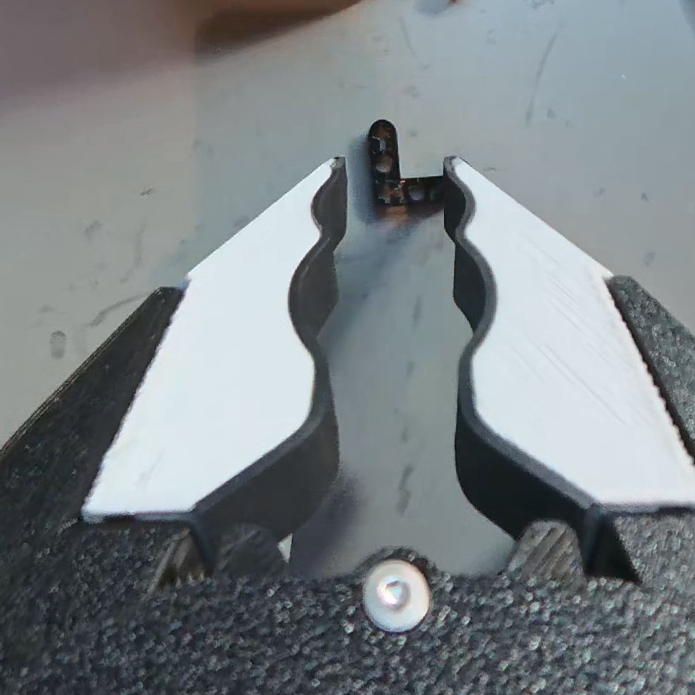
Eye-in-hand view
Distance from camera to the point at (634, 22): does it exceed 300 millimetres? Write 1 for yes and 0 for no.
0
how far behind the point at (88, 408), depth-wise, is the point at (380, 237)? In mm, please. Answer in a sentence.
Depth difference is 74 millimetres.
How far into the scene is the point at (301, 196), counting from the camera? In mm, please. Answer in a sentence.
The point at (301, 196) sits about 114 millimetres away.
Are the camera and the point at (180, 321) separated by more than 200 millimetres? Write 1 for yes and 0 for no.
0
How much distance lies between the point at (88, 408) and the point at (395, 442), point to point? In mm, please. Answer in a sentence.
They're about 96 millimetres apart.
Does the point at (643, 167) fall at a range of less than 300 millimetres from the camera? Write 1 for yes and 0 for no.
1
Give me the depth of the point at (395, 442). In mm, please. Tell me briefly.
Depth: 163 millimetres.
